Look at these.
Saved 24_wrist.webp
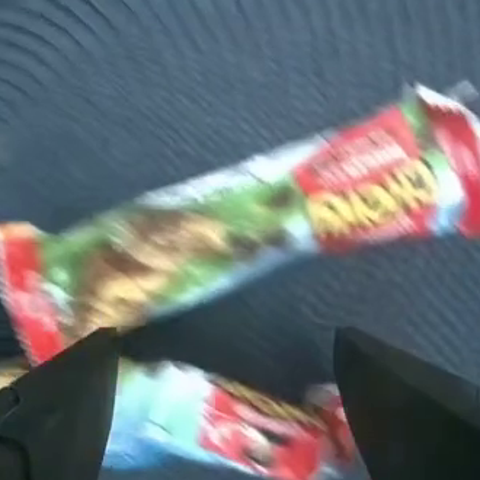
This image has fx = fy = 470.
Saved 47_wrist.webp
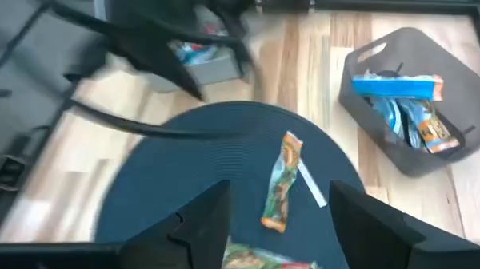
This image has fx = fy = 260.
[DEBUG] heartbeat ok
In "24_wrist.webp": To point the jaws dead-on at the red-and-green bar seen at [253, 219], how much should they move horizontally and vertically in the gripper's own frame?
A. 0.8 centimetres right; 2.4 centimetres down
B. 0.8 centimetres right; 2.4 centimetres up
B

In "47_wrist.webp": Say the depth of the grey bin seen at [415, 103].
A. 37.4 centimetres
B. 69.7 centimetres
A

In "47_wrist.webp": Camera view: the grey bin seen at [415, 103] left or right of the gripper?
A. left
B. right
B

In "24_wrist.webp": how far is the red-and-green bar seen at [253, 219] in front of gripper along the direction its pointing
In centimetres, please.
2.3 centimetres

